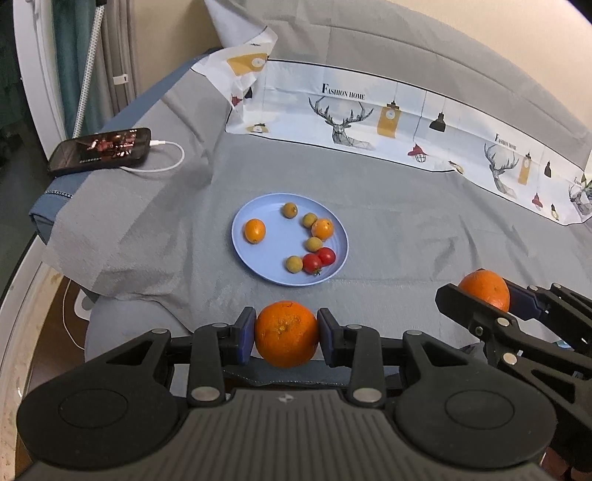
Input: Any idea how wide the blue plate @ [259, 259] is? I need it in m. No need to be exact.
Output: 0.20 metres
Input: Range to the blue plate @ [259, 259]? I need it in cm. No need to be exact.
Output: 43 centimetres
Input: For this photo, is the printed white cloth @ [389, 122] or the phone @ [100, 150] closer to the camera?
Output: The phone
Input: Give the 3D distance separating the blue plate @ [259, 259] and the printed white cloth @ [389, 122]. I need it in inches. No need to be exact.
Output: 24 inches
